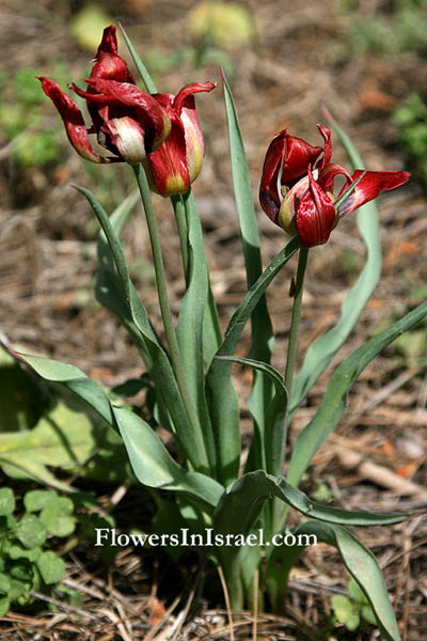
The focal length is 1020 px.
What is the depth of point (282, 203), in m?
0.482
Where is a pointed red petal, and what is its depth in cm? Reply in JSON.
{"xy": [130, 100], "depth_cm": 45.0}
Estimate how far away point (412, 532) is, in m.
0.665
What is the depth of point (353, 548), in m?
0.517
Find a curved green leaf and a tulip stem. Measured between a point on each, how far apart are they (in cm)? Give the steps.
Curved green leaf: pixel (253, 275), depth ≈ 55.4 cm
Tulip stem: pixel (169, 323), depth ≈ 51.4 cm
Offset across the image ≈ 5.1 cm
Depth offset = 55.4 − 51.4 = 4.0 cm
Distance = √(offset across the image² + depth offset²) = √(5.1² + 4.0²) = 6.5 cm
